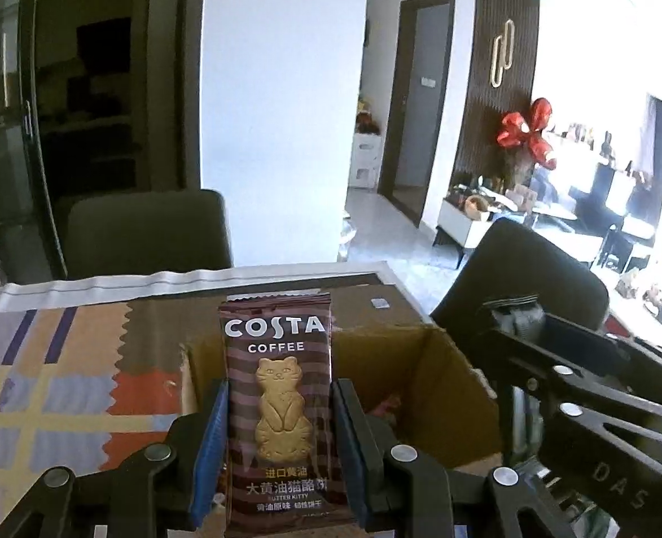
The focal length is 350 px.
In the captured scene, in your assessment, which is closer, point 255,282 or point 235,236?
point 255,282

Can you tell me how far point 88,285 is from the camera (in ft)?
1.742

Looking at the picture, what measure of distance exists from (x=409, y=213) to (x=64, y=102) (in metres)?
3.389

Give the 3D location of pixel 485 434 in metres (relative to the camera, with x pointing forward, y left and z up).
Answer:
(0.244, -0.133, -0.131)

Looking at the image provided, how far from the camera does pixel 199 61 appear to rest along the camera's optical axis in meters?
1.016

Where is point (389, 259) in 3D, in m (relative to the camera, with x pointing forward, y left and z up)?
(2.400, -0.410, 0.066)

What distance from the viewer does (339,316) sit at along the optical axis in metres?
0.565

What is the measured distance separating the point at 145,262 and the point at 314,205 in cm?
90.3

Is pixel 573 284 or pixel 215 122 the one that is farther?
pixel 215 122

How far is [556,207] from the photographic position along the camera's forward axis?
9.615 ft

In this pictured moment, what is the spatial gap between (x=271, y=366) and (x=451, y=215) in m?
2.530

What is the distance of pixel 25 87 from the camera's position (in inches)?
33.76

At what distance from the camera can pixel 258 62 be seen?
3.572ft

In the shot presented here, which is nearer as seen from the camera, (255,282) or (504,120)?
(255,282)

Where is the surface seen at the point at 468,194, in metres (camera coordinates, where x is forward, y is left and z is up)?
(2.338, -1.003, 0.545)

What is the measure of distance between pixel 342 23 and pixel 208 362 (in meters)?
1.327

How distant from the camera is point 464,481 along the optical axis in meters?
0.071

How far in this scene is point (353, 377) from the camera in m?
0.328

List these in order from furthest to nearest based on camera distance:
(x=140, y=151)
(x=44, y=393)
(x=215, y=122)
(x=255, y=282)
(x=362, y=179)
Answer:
1. (x=362, y=179)
2. (x=140, y=151)
3. (x=215, y=122)
4. (x=255, y=282)
5. (x=44, y=393)

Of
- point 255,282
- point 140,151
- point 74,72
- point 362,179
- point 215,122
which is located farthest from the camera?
point 362,179

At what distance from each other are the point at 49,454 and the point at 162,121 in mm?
1337

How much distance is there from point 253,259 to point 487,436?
1361 millimetres

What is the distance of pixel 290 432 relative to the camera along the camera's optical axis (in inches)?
4.06
